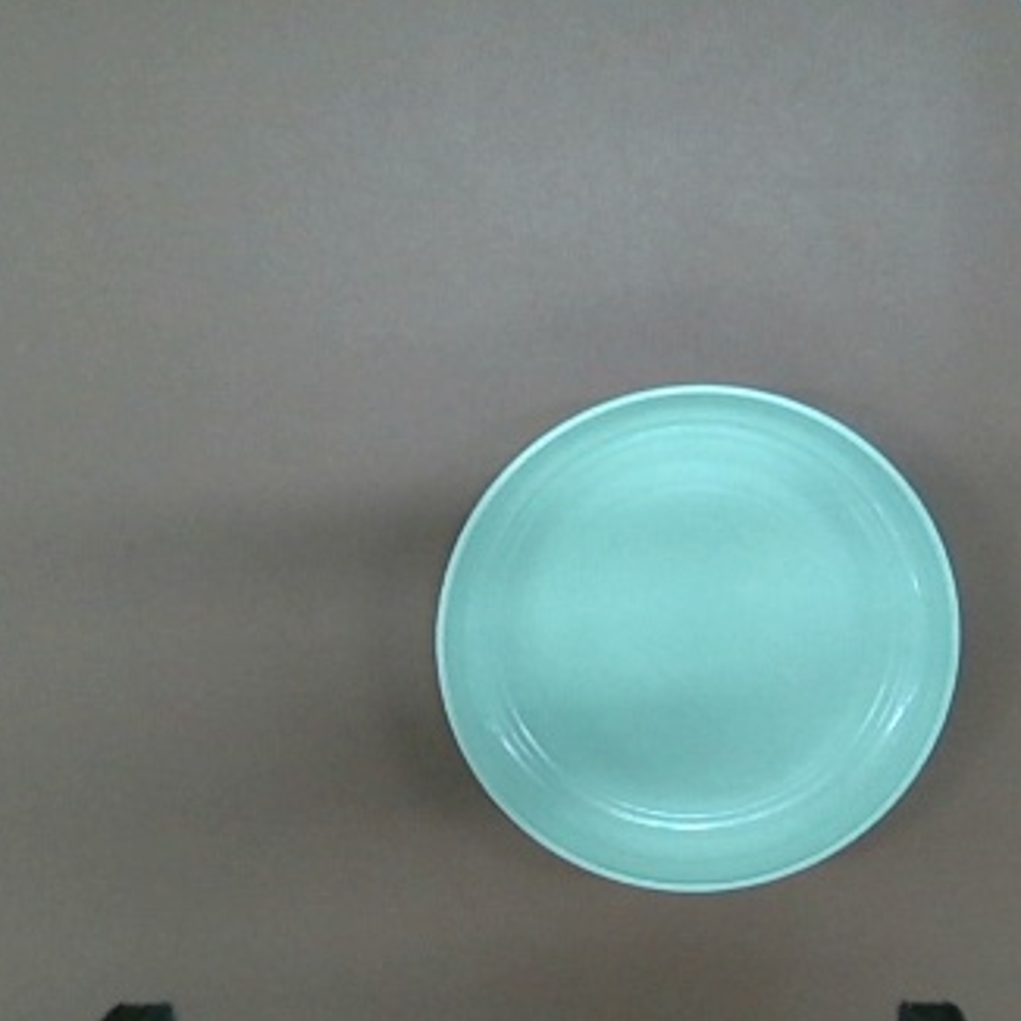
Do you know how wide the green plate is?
approximately 19.7 centimetres
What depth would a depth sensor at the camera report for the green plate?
approximately 47.8 centimetres
